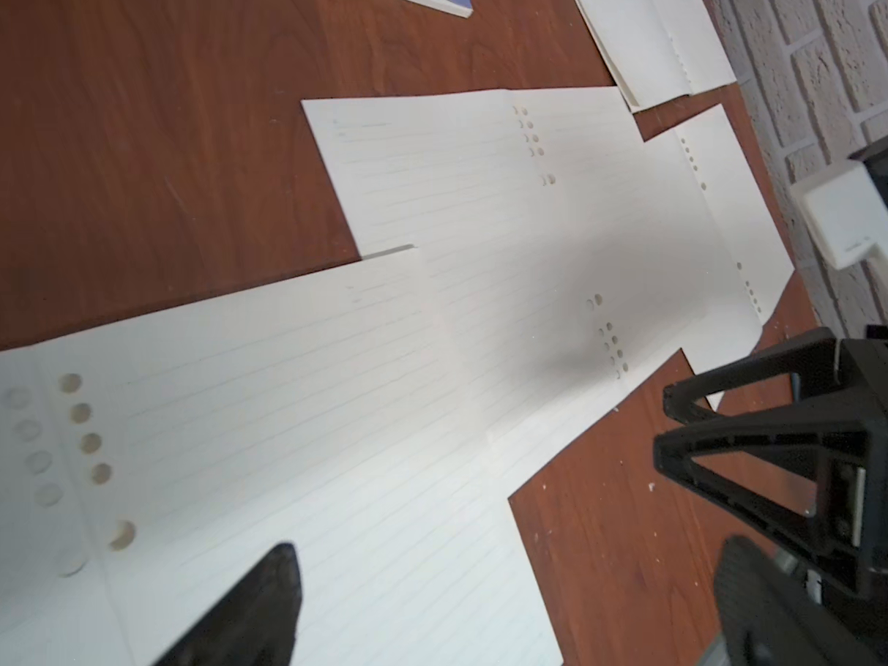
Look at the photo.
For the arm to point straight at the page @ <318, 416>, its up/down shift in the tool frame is 5.2 centimeters down.
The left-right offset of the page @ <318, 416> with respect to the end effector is 8.1 centimeters to the left.
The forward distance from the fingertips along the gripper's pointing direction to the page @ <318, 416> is 9.0 centimeters.
